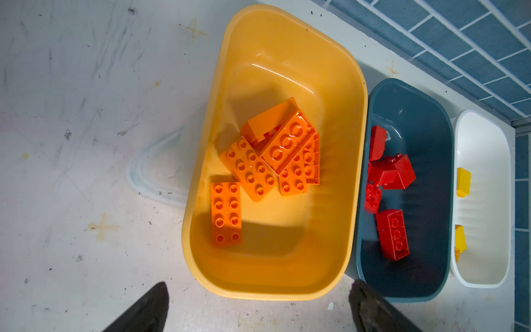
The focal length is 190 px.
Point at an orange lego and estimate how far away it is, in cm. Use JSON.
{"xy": [240, 159], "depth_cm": 20.2}
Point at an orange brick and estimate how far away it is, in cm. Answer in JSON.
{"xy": [284, 145], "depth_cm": 21.0}
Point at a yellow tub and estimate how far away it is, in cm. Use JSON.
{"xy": [279, 60], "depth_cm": 22.6}
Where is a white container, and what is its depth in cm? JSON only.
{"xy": [471, 133], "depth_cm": 32.7}
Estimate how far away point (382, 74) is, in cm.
32.3
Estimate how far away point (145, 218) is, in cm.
18.8
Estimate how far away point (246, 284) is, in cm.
16.3
